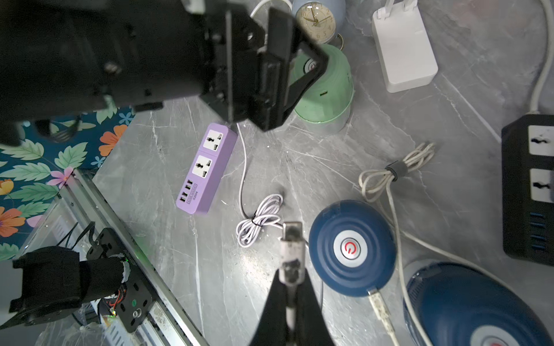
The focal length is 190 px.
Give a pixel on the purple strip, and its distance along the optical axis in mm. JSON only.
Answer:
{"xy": [207, 167], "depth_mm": 352}

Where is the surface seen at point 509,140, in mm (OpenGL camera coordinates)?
(282, 32, -243)

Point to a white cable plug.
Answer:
(292,236)

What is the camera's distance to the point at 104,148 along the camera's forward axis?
0.545 meters

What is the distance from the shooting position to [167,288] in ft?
1.155

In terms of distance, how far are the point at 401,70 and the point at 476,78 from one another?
104mm

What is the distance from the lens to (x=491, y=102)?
0.885ft

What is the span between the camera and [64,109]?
89 millimetres

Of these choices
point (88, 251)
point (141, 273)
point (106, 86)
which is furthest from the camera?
point (88, 251)

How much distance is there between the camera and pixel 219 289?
1.049 feet

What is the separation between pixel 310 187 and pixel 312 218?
0.149 ft

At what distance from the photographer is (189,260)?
350 mm

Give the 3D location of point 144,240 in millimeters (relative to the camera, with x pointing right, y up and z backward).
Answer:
(-287, -136, -392)

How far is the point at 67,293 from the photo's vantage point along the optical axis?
281 millimetres

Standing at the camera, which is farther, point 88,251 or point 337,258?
point 88,251

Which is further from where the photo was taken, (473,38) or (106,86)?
(473,38)

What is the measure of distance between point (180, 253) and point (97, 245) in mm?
200

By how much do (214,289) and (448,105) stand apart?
45.2 centimetres

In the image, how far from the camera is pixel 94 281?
1.041ft
